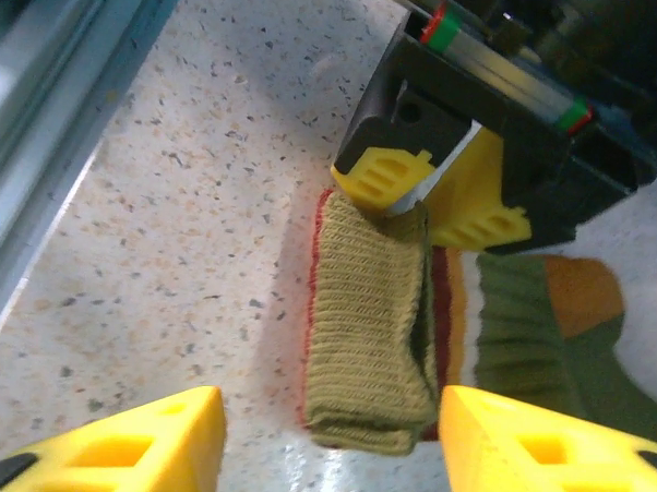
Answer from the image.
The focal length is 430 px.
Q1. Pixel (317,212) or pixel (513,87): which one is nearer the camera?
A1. pixel (513,87)

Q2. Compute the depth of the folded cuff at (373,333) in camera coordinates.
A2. 13.8 centimeters

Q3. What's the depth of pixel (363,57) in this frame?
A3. 19.6 centimeters

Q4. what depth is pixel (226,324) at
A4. 14.6 centimeters

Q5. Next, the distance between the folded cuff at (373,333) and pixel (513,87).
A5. 8.1 centimeters

